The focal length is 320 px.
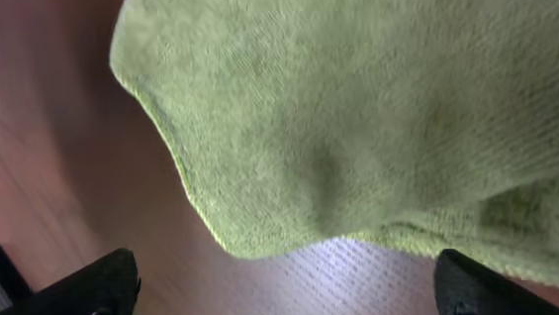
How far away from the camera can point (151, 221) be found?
21.2 cm

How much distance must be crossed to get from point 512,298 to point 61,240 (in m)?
0.346

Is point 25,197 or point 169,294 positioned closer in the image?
point 169,294

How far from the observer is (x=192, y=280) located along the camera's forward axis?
0.201 meters

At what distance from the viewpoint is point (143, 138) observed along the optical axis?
19.8 cm

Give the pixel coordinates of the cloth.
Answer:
(364, 108)

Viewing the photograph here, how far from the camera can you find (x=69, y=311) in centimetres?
6.7

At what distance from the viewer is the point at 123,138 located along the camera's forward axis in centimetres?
21.1

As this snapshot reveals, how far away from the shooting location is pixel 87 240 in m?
0.269

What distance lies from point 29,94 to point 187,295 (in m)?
0.220

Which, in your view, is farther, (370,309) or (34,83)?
(34,83)

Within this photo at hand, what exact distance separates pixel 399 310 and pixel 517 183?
0.225 ft

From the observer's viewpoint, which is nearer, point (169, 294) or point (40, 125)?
point (169, 294)

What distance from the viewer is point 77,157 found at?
24.9cm

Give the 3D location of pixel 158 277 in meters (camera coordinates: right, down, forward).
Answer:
(-0.084, 0.083, 0.222)

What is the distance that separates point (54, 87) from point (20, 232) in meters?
0.211

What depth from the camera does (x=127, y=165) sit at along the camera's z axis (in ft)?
0.703

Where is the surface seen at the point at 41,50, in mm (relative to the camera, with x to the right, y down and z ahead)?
(-184, -83, 245)
